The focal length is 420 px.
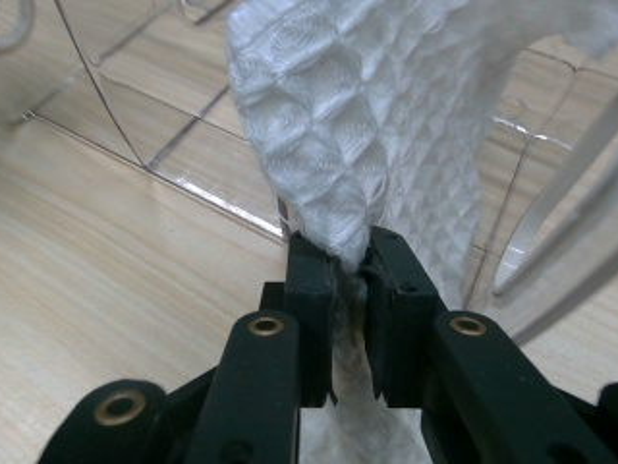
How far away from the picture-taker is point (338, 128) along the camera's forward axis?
0.301 ft

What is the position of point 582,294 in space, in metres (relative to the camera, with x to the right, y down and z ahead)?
(0.113, 0.026, 0.173)

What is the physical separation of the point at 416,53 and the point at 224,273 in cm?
11.3

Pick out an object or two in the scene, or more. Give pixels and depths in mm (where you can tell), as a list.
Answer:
- white waffle-weave cloth (362, 116): 95 mm
- clear wall (138, 126)

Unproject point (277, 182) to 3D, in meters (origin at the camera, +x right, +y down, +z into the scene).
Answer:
(-0.007, -0.011, 0.090)

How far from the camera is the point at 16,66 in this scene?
23.9 centimetres

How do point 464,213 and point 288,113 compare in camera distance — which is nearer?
point 288,113

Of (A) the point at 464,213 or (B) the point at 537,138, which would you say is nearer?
(A) the point at 464,213

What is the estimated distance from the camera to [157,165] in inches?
8.11

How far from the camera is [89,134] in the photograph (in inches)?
8.46

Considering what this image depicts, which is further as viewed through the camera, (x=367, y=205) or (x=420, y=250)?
(x=420, y=250)

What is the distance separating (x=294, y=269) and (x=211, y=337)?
9.4 centimetres

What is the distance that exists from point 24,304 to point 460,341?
17.5 centimetres

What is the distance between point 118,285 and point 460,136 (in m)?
0.151

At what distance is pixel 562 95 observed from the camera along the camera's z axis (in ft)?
0.767

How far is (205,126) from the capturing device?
0.219 metres

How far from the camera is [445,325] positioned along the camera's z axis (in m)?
0.069

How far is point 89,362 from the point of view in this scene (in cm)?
15.9
